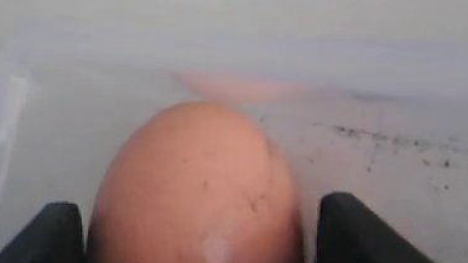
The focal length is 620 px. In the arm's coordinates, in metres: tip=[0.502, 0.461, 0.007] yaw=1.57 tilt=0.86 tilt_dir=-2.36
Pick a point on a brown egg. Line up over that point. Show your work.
Brown egg: pixel (196, 244)
Where the gripper would land: (201, 247)
Gap right in the image ≈ 0.010 m
Gap up in the image ≈ 0.001 m
Image right, in the arm's axes = (cos(yaw), sin(yaw)) = (cos(1.57), sin(1.57)) = (0.001, 1.000)
Image up, in the arm's axes = (-sin(yaw), cos(yaw)) = (-1.000, 0.001)
Move = gap right * image right + gap up * image up = 0.010 * (0.001, 1.000) + 0.001 * (-1.000, 0.001) = (-0.001, 0.010) m
Target = tip + move = (0.502, 0.461) + (-0.001, 0.010) = (0.501, 0.471) m
Distance to move = sqrt((-0.001)^2 + 0.010^2) = 0.010 m
Lined up already (within 0.02 m)? 0.010 < 0.02, so yes
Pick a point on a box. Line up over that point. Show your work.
Box: pixel (467, 146)
Where the gripper would land: (201, 247)
Gap right in the image ≈ 0.042 m
Gap up in the image ≈ 0.020 m
Image right, in the arm's axes = (cos(yaw), sin(yaw)) = (cos(1.57), sin(1.57)) = (0.001, 1.000)
Image up, in the arm's axes = (-sin(yaw), cos(yaw)) = (-1.000, 0.001)
Move = gap right * image right + gap up * image up = 0.042 * (0.001, 1.000) + 0.020 * (-1.000, 0.001) = (-0.020, 0.042) m
Target = tip + move = (0.502, 0.461) + (-0.020, 0.042) = (0.482, 0.503) m
Distance to move = sqrt((-0.020)^2 + 0.042^2) = 0.047 m
Lined up already (within 0.02 m)? 0.047 >= 0.02, so no
